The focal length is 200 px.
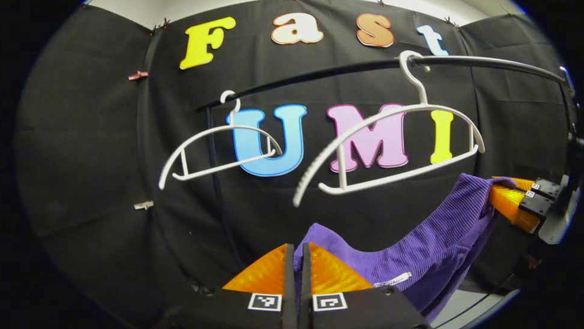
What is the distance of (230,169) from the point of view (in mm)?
786

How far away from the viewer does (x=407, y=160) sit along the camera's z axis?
731 mm

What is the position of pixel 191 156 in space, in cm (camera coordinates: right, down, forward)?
(-45.7, -3.8, 78.2)

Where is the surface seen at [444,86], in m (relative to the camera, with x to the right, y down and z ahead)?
(0.792, -0.446, 0.674)

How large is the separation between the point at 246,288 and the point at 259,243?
86.8 centimetres

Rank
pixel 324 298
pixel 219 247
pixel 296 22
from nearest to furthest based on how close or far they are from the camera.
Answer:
1. pixel 324 298
2. pixel 296 22
3. pixel 219 247

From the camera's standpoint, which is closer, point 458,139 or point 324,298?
point 324,298

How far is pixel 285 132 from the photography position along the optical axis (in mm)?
751

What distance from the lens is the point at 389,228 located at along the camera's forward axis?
78.6cm

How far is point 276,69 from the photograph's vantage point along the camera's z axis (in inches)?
28.08

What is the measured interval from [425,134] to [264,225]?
881 mm

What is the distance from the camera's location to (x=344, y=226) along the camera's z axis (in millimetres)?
801

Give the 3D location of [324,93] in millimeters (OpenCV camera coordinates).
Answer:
(130, -326, 722)

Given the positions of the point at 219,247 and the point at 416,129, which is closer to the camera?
the point at 416,129

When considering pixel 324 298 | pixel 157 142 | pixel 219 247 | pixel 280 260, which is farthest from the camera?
pixel 219 247

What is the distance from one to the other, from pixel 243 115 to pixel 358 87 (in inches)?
19.69

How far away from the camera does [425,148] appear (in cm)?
72.0

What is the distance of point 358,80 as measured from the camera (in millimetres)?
706

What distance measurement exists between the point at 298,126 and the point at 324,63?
13.36 inches

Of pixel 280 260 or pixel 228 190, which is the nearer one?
pixel 280 260

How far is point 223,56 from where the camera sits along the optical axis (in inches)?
27.27

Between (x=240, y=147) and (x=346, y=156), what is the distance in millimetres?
430

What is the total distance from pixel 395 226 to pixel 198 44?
4.548ft
